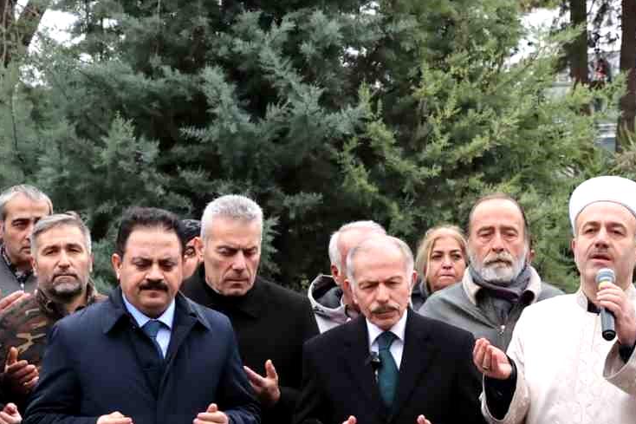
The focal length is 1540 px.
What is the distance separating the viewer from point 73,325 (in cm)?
537

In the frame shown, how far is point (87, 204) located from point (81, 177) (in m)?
0.19

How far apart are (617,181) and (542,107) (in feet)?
21.4

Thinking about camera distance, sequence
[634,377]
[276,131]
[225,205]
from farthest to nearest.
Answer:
[276,131] → [225,205] → [634,377]

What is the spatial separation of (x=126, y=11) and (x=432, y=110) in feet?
7.72

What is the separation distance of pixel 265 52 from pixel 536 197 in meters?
2.36

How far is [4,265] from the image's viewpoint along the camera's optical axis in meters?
7.14

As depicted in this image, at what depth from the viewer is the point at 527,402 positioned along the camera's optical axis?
5394 millimetres

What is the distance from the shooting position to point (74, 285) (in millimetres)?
6257

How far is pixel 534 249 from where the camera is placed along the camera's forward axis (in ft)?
37.5

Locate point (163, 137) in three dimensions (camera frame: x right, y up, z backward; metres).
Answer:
(-1.08, 0.52, -10.86)

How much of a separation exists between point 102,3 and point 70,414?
19.4ft

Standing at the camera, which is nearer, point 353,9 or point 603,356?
point 603,356

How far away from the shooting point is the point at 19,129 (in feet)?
36.9

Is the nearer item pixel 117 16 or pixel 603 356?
pixel 603 356

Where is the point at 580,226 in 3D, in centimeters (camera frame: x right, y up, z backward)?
(90, -5, -528)

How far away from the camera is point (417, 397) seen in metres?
5.42

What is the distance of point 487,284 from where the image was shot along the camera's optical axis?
640 centimetres

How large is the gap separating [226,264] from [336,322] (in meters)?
1.16

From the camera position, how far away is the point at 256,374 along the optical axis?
599cm

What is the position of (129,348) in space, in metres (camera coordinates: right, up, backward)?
(-0.65, -0.47, -5.33)

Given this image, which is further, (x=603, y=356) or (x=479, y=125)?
(x=479, y=125)

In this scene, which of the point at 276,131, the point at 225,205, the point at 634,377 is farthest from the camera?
the point at 276,131
